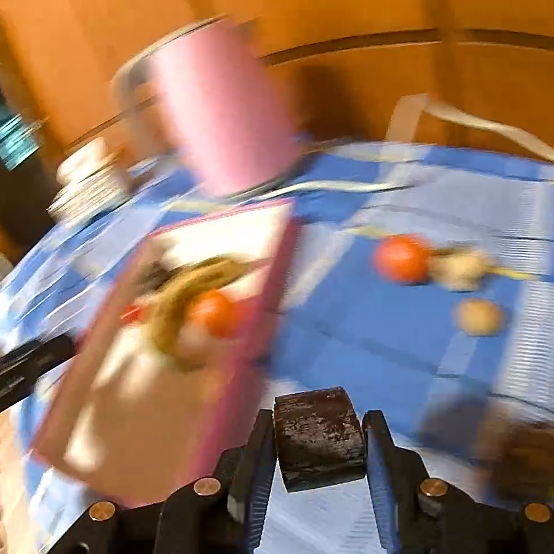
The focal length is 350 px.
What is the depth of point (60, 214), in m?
0.595
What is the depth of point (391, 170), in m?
0.385
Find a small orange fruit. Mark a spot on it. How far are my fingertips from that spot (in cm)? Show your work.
Where the fingertips would meet: pixel (322, 422), depth ≈ 12.9 cm
Small orange fruit: pixel (401, 258), depth ≈ 24.8 cm
Ahead = object depth - fingertip depth = 24.8 - 12.9 = 11.9 cm
Right of the fingertips ≈ 5.8 cm
Down from the fingertips ≈ -8.5 cm
Straight-line distance = √(ahead² + right² + down²) = √(11.9² + 5.8² + (-8.5)²) = 15.7 cm
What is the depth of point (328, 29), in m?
0.355
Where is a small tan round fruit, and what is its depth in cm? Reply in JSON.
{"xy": [477, 317], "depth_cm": 21.1}
